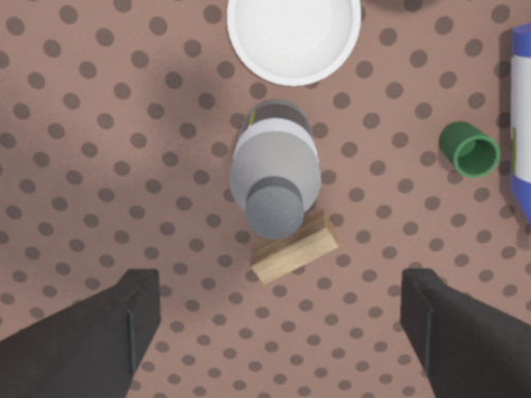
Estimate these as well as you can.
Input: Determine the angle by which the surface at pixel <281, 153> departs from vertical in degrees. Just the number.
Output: 28
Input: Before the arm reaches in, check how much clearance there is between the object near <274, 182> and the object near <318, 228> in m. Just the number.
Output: 0.048
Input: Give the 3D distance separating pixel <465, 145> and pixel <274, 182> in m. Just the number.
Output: 0.191
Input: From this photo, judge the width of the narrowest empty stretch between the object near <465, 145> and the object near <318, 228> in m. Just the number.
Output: 0.102
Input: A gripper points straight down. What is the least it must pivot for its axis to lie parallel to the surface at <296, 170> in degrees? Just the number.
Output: 28
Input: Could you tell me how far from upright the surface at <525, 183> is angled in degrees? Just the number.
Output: 22
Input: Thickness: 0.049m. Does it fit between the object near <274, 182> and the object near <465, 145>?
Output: yes
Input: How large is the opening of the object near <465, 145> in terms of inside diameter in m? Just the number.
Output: 0.027
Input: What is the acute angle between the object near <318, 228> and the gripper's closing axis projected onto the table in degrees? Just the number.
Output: 31
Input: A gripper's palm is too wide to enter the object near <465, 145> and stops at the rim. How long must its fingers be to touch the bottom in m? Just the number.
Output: 0.034
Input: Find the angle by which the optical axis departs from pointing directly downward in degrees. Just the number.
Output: 26
